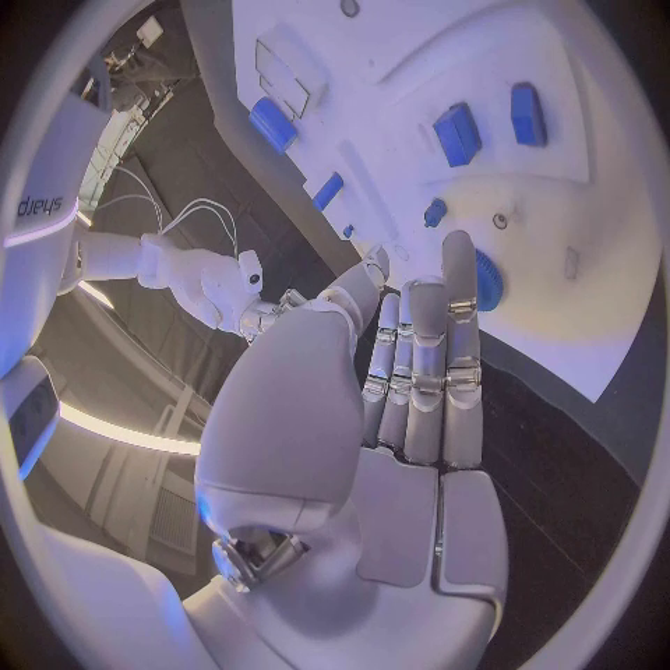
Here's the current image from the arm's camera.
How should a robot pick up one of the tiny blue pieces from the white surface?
It should pinch the piece gently between its fingertips, taking care not to knock the parts nearby.
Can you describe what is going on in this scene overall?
A robot hand with jointed grey fingers is held open in front of a white work surface with several blue parts on it. The robot's white body and other arm are visible on the left, with thin white cables hanging nearby. The floor and background are mostly dark.
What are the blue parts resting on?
The blue parts are on a white surface.
Estimate the true distance between the point located at (486,279) and the spot at pixel (490,271).
0.7 cm
For the point located at (486,279) and the spot at pixel (212,168), which is farther from the camera?
The spot at pixel (212,168)
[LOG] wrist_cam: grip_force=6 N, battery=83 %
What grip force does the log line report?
The log line reports a grip force of 6 N.
